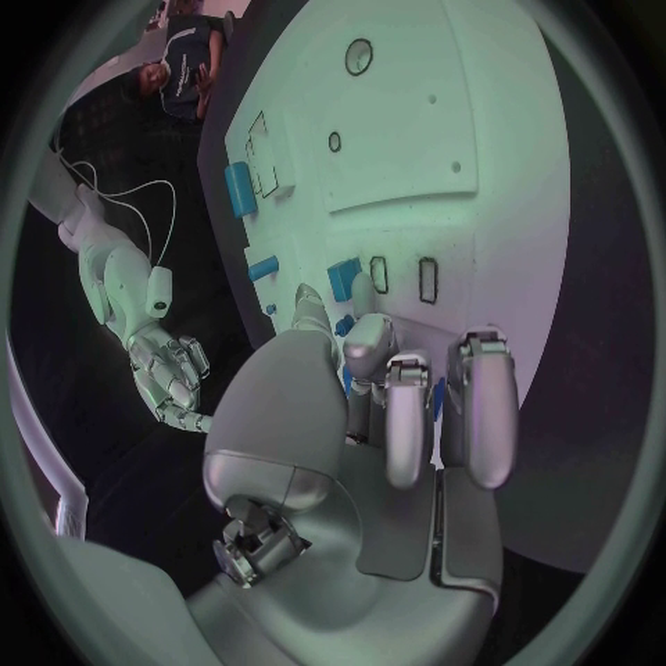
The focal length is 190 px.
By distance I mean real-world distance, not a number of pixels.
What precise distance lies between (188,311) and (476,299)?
117.4 cm

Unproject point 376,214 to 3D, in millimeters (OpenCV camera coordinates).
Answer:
(29, -68, 123)

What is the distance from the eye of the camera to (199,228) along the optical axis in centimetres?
78.8

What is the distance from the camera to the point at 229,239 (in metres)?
0.390

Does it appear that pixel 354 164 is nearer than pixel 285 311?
Yes

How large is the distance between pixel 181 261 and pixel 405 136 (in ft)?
3.762

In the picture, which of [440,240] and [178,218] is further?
[178,218]

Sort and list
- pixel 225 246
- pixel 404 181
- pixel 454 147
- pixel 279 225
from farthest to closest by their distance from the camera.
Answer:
pixel 225 246 → pixel 279 225 → pixel 404 181 → pixel 454 147

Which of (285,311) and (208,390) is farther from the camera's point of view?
(208,390)

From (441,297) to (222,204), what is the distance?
0.455 m

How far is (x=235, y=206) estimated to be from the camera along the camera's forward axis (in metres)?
0.213

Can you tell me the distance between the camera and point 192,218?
2.513ft

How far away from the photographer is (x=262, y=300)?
1.039ft

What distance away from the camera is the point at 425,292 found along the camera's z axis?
115mm

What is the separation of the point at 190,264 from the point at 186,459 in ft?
2.636

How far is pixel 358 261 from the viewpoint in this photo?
0.471ft

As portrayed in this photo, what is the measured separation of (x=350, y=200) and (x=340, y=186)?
1.3 centimetres

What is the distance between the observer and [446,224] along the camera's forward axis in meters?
0.093

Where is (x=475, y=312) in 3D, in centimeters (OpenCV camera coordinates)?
(8.9, -1.0, 10.0)

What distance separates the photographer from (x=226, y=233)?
392 millimetres

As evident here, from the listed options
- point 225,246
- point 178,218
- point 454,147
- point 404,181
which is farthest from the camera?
point 178,218

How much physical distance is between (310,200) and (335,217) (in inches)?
1.33

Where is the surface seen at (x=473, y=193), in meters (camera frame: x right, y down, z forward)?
(0.075, -0.060, 0.075)
